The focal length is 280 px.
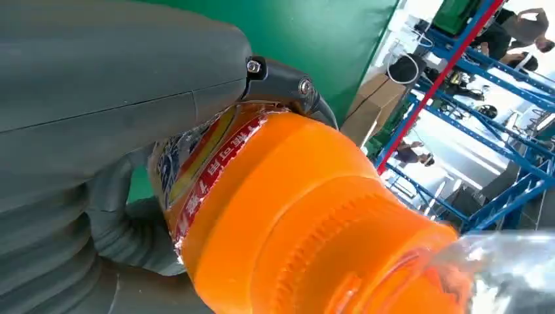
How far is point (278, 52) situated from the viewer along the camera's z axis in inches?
18.78
